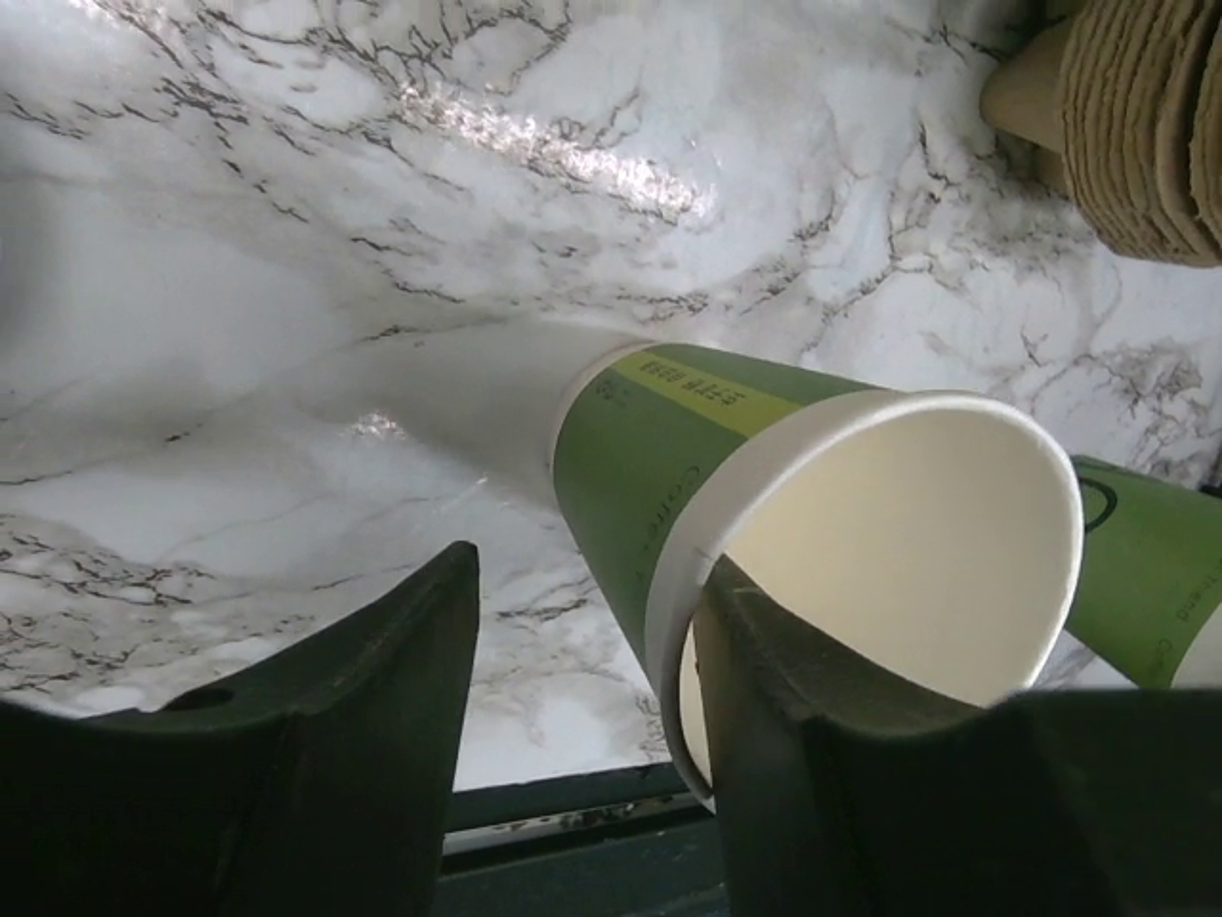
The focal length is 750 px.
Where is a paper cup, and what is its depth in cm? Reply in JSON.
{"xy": [909, 524], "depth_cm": 16.9}
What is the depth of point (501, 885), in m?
0.275
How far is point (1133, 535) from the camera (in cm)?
27.8
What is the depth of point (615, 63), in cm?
18.4
